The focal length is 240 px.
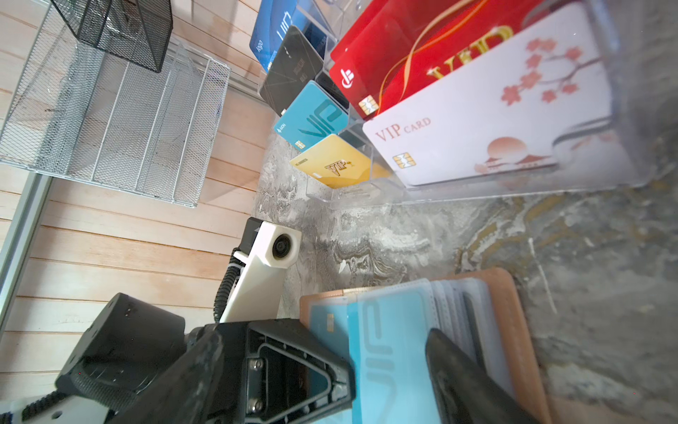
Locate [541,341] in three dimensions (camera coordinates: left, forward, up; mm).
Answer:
(-79, 85, -45)

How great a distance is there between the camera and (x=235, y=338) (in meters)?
0.160

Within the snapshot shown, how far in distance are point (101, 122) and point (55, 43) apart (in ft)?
0.477

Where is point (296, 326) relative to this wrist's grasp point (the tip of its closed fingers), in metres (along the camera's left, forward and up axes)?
(0.019, 0.086, -0.034)

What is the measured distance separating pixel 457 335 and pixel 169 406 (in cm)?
9.4

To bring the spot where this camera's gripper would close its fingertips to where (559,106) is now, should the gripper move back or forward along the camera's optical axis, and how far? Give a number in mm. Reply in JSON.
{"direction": "back", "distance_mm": 23}

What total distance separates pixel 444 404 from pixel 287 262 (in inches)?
5.38

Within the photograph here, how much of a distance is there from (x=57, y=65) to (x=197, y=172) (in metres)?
0.302

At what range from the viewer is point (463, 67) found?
0.080m

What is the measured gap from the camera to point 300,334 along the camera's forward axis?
0.536 feet

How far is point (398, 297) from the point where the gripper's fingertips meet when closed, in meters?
0.043

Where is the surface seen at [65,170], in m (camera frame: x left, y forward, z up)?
(0.533, 0.492, 0.073)

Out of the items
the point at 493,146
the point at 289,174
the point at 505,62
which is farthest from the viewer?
the point at 289,174

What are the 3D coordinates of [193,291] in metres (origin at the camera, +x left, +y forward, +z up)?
(0.346, 0.635, -0.209)

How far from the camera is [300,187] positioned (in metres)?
0.345

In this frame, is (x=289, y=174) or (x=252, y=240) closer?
(x=252, y=240)

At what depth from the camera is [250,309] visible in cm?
18.0

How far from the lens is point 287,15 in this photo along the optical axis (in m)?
0.153

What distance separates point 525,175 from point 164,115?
2.262ft

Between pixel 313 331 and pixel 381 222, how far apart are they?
0.091m

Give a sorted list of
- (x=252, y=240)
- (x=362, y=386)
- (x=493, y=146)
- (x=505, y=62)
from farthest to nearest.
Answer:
(x=252, y=240) > (x=362, y=386) > (x=493, y=146) > (x=505, y=62)

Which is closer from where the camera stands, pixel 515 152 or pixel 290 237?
pixel 515 152

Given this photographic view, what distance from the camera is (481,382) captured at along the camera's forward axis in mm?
69

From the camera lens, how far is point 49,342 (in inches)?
20.05

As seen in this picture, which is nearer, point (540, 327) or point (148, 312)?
point (540, 327)

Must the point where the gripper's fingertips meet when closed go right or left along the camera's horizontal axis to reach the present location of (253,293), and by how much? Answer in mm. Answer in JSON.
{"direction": "left", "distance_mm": 52}

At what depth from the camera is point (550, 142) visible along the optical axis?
7.9 centimetres
